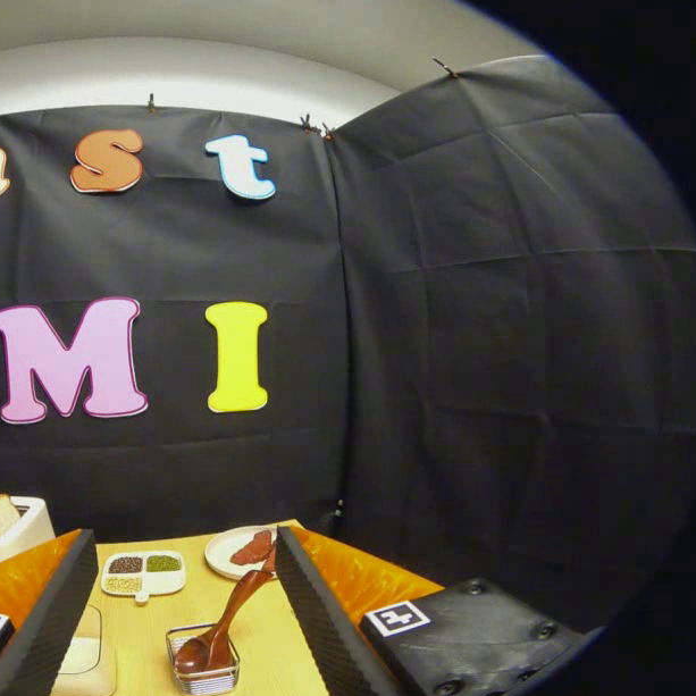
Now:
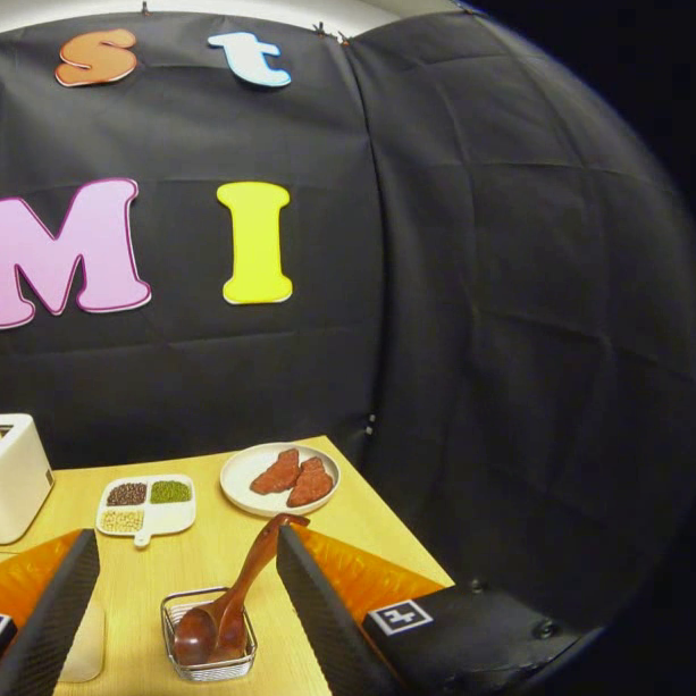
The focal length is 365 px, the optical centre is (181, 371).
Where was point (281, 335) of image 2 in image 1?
[257, 437]
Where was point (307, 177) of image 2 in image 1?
[283, 293]
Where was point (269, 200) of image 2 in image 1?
[250, 319]
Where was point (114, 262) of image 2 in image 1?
[116, 375]
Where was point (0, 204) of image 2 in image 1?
[19, 311]
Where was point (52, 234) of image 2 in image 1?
[64, 345]
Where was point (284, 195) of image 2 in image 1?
[262, 313]
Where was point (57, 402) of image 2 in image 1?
[64, 491]
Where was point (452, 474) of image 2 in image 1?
[413, 544]
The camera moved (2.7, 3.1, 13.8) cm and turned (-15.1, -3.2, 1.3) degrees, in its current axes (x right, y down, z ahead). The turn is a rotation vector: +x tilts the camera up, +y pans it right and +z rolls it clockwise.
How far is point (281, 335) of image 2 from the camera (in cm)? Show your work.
In image 1: (257, 437)
Lens distortion: too large to triangulate
Estimated depth ≈ 78.8 cm
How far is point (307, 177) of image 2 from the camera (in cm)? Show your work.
In image 1: (283, 293)
Lens distortion: too large to triangulate
Estimated depth ≈ 68.9 cm
